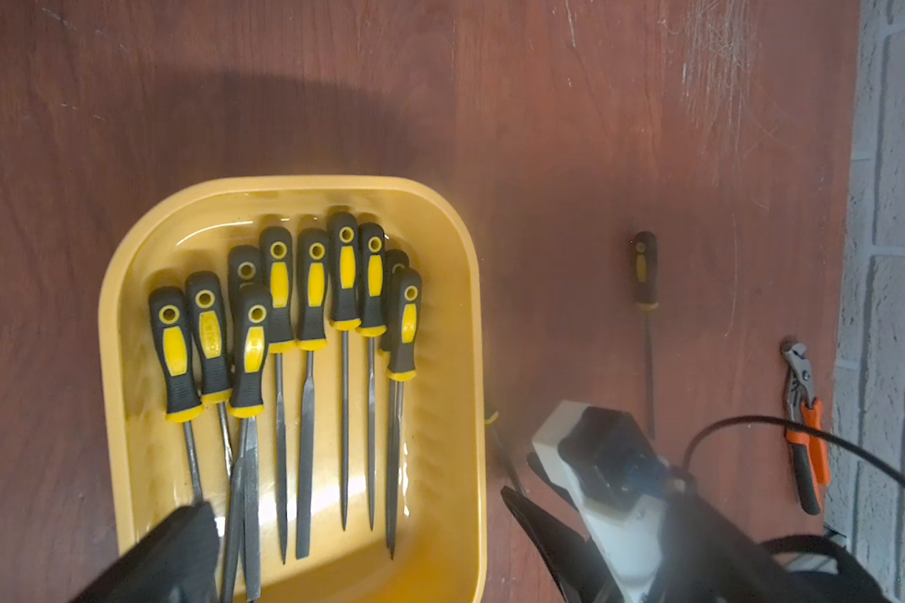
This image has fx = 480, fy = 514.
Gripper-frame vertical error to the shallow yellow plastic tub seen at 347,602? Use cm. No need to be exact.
The gripper's vertical error to the shallow yellow plastic tub seen at 347,602, expressed in its own frame, is 21 cm down.

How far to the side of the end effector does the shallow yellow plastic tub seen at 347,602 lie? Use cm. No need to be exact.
Roughly 6 cm left for the shallow yellow plastic tub seen at 347,602.

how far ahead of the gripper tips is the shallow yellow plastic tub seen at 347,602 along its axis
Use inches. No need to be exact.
It's 4 in.

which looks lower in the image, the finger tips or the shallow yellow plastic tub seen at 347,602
The shallow yellow plastic tub seen at 347,602 is lower in the image.

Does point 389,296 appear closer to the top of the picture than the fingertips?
Yes.

